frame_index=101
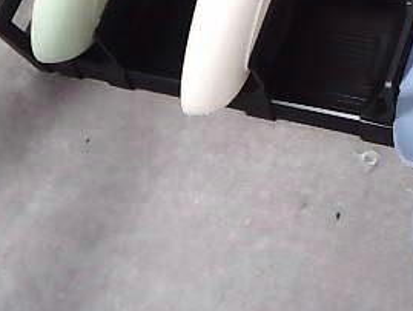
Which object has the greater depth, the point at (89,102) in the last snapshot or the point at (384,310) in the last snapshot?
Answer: the point at (89,102) in the last snapshot
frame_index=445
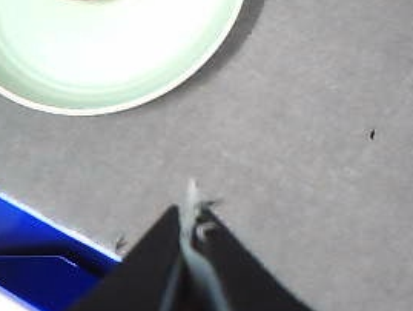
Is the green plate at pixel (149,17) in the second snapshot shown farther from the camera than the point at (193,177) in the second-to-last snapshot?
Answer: no
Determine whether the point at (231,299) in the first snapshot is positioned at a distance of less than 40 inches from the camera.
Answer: yes
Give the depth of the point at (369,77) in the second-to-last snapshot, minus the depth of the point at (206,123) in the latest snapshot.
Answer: 2.5 inches
